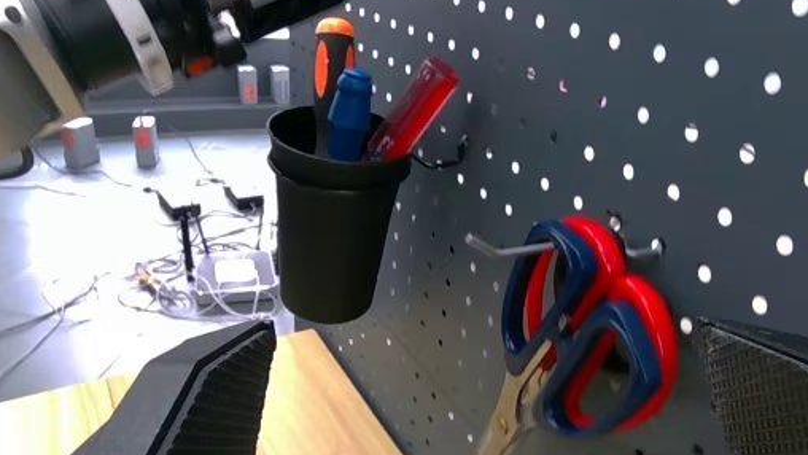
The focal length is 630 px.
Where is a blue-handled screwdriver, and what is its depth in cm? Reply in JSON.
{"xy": [347, 108], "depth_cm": 33.4}
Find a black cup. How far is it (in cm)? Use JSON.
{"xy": [326, 226], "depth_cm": 34.7}
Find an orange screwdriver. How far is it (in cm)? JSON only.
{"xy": [331, 51], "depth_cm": 34.7}
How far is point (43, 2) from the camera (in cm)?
23.3
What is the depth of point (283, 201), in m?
0.352
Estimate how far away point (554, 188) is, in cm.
29.3
